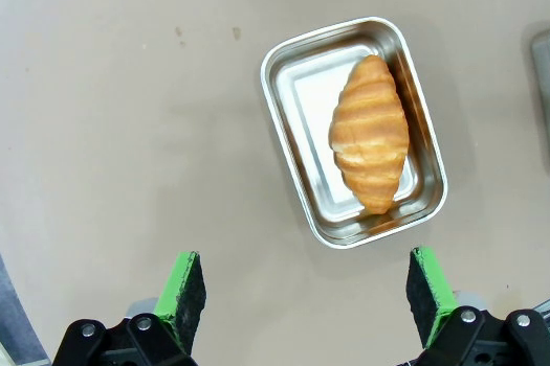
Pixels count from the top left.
I'm curious, is the croissant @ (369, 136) wider than 11 cm?
=> nope
In camera terms, the target is the container @ (306, 70): what left/right, up/down and forward/back move should the croissant @ (369, 136) make to get there? Answer in centimetres. Round it. Positive means right and down and forward.
=> (-5, -6, +3)
